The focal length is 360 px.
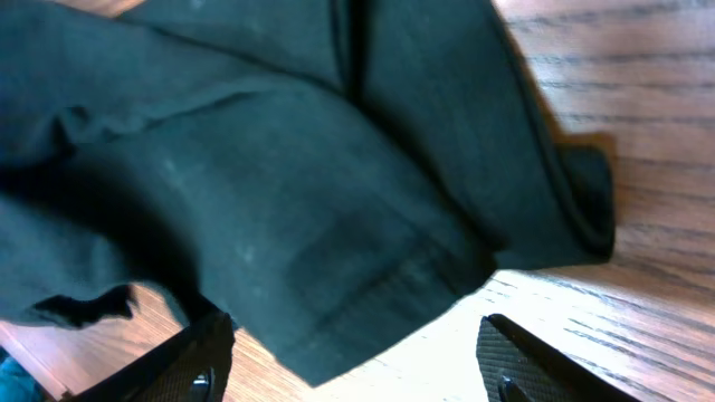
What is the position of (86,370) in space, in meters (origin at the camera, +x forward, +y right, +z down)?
(0.375, -0.280, 0.179)

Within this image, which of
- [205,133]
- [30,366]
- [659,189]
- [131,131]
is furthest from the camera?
[30,366]

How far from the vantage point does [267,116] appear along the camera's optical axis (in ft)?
0.42

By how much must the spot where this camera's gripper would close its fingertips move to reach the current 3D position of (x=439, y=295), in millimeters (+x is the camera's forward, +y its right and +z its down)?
(25, 28, -3)

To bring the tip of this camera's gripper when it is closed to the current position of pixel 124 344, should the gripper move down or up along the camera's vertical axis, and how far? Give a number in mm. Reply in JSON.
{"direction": "down", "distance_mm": 85}

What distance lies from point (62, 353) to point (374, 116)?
0.48 m

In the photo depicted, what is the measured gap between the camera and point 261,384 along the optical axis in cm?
20.6

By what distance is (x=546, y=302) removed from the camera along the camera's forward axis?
0.11 metres

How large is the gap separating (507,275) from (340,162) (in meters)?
0.06

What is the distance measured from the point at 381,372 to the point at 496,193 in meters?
0.10

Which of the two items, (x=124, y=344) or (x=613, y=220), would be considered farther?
(x=124, y=344)

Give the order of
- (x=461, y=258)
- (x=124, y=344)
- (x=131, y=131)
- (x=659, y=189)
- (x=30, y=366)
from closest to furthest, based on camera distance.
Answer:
(x=659, y=189)
(x=461, y=258)
(x=131, y=131)
(x=124, y=344)
(x=30, y=366)

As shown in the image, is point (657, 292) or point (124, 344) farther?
point (124, 344)

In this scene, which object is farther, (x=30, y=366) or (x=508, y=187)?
(x=30, y=366)

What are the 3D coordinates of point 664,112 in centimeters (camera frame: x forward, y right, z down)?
(8.1, 7.0, -2.0)

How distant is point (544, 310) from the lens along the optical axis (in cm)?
10.9

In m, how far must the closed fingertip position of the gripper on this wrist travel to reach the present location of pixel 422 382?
0.07

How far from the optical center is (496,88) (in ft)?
0.31

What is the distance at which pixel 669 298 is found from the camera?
0.301 feet

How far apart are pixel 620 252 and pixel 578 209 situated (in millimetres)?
16

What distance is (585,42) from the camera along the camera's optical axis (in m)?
0.08

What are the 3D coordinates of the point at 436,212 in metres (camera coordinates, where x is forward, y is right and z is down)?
(0.111, 0.025, 0.004)

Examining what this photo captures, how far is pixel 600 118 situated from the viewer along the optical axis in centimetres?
8.7

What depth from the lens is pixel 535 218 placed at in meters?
0.10

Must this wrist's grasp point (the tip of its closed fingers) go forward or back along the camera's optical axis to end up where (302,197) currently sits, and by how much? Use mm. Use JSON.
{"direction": "forward", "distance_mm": 35}

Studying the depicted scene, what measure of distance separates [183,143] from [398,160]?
9.5 centimetres

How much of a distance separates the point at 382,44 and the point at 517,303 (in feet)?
0.29
